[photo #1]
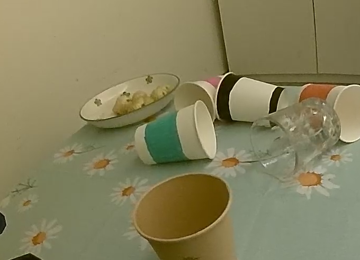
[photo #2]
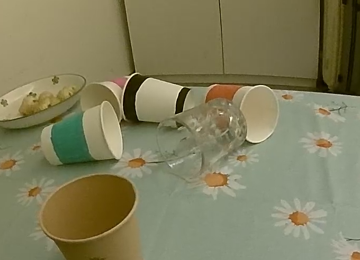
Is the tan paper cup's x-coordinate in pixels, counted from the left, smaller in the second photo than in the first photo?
yes

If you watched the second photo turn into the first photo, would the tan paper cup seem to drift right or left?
right

